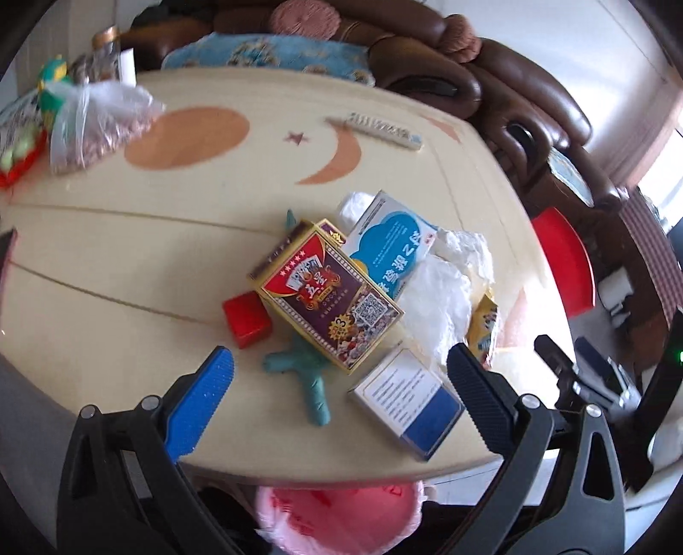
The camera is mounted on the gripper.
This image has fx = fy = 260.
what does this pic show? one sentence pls A gripper is held over a cluttered cream table in a living room with brown leather sofas.
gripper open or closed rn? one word Open
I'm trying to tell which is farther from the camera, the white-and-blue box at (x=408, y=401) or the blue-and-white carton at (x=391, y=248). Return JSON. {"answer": "blue-and-white carton"}
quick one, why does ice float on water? It's less dense than liquid water
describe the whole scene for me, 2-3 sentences A cream table with sun, moon and star shapes on it holds a pile of small boxes, crumpled white plastic, a red block and a teal object. A remote lies farther back, and a plastic bag and bottles sit at the left. Brown leather sofas are behind the table, and gripper jaws reach in from the bottom.
